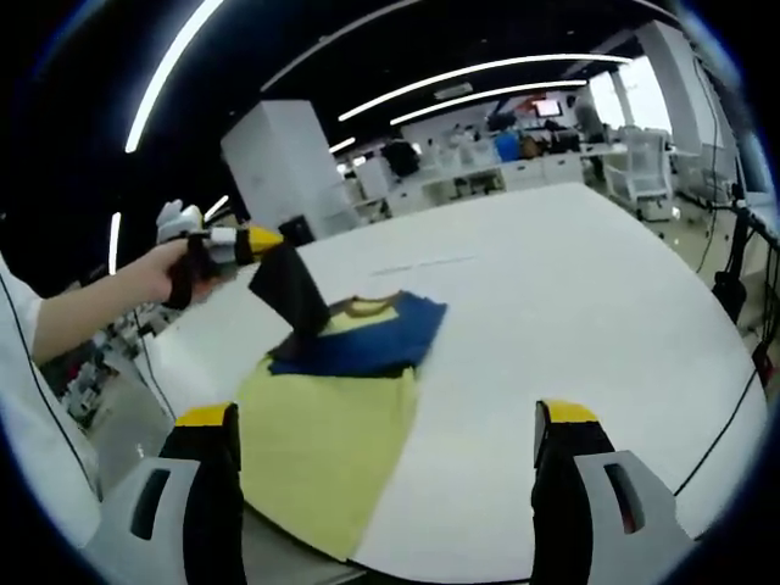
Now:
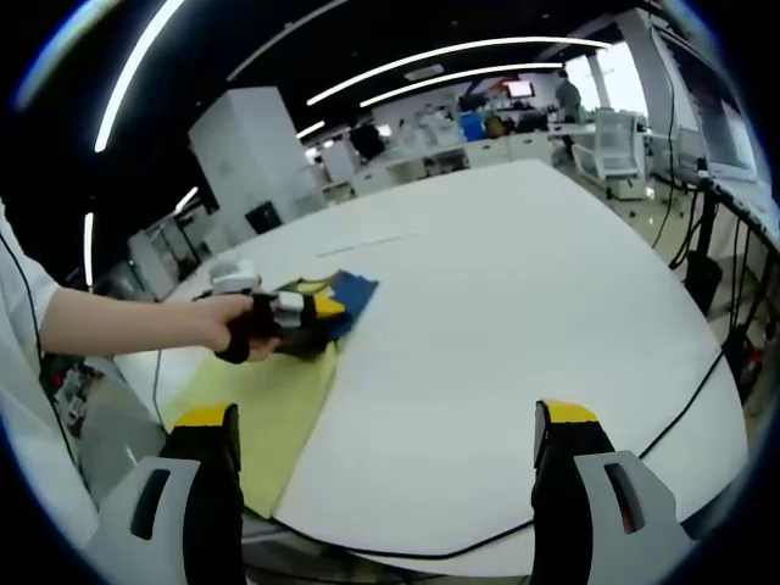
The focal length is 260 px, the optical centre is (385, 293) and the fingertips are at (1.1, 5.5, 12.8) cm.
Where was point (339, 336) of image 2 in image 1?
[416, 363]
